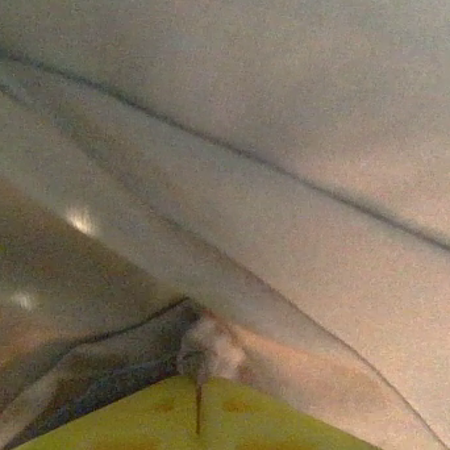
forward gap from the gripper tips along the gripper's axis to the tan fabric at (307, 132) = 2.0 cm
finger alignment to the tan fabric at (307, 132) = Right by 1.9 cm, up by 4.5 cm
